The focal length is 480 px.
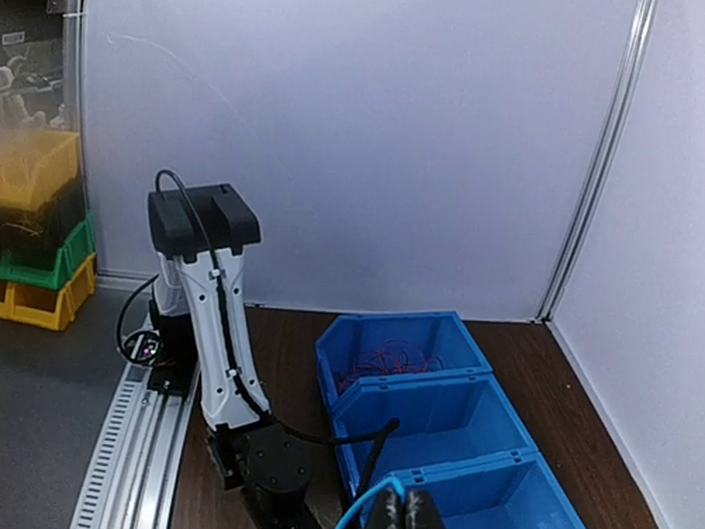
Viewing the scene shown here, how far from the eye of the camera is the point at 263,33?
2.354ft

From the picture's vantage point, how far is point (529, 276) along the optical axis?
3.322 ft

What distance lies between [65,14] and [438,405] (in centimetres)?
88.7

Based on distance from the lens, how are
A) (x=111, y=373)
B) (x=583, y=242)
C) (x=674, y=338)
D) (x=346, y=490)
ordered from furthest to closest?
1. (x=583, y=242)
2. (x=111, y=373)
3. (x=674, y=338)
4. (x=346, y=490)

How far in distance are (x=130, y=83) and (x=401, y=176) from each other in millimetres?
526

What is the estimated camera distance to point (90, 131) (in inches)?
30.40

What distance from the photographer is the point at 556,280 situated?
1.008 m

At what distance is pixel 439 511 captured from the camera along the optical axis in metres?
0.555

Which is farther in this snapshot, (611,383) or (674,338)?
(611,383)

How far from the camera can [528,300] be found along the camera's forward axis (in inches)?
41.25

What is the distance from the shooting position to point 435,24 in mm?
726

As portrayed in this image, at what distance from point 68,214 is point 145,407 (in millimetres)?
362

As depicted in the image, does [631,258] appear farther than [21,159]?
Yes

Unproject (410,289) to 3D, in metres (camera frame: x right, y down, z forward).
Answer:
(0.122, 0.052, 1.003)

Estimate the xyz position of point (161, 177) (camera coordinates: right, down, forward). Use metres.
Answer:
(-0.358, -0.158, 0.832)

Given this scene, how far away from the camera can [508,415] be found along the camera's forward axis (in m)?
0.611

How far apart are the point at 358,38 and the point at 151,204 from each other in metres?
0.472

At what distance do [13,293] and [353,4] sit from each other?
0.778 metres

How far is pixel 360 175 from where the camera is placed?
2.837 ft

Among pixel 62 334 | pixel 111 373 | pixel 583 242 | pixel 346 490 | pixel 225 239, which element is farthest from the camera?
pixel 583 242

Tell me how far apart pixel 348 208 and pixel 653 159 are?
57.6cm

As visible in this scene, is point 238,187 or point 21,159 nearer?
point 21,159

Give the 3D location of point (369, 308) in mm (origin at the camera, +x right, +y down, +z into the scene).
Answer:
(36, 95, 1023)
